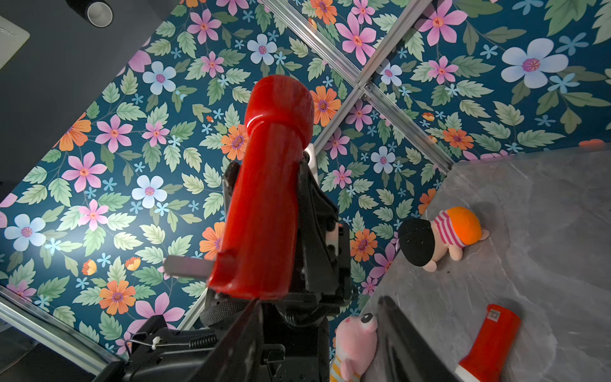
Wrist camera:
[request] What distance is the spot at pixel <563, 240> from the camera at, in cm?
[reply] 33.4
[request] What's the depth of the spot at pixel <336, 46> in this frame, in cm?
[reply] 61.5
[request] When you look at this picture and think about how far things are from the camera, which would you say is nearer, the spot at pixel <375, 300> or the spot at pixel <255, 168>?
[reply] spot at pixel <255, 168>
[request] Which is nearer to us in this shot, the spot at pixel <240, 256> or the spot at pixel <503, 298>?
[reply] spot at pixel <240, 256>
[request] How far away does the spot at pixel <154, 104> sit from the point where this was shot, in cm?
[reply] 58.5
